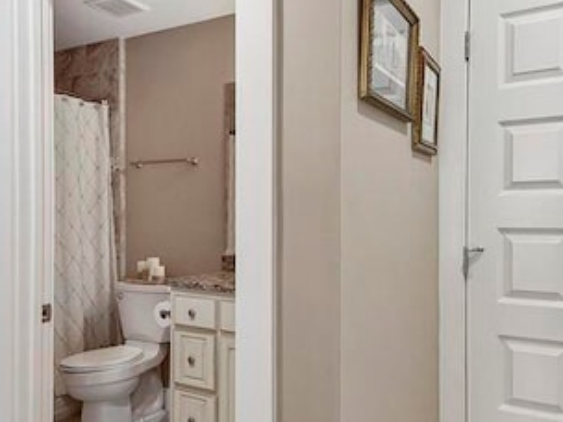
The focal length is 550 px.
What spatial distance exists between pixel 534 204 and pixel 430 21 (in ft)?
2.23

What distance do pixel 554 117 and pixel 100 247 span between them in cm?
263

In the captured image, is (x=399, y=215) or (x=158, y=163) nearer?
(x=399, y=215)

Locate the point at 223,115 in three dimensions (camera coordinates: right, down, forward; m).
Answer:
(-0.35, -0.56, 3.26)

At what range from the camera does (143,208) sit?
11.6 ft

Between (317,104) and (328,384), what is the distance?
1.92 feet

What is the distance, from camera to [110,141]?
141 inches

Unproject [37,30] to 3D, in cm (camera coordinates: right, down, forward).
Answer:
(-73, -54, 163)

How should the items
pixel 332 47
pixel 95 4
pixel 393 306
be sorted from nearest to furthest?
1. pixel 332 47
2. pixel 393 306
3. pixel 95 4

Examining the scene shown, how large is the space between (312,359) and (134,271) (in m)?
2.68

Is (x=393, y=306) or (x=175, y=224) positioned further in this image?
(x=175, y=224)

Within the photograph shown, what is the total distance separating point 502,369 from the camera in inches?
73.0

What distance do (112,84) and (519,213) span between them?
9.00ft

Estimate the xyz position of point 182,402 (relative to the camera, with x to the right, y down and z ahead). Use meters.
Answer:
(-0.49, 0.95, 2.63)

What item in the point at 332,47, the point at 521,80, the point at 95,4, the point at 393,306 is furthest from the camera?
the point at 95,4

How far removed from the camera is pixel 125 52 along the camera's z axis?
3.62 m

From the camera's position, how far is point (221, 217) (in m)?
3.24

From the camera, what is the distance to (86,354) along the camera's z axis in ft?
9.52

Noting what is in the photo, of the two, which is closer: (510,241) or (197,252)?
(510,241)

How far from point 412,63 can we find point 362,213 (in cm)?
54

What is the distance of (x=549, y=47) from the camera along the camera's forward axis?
1.81 metres

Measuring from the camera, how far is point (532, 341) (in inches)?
71.7

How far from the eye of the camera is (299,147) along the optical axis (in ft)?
3.83
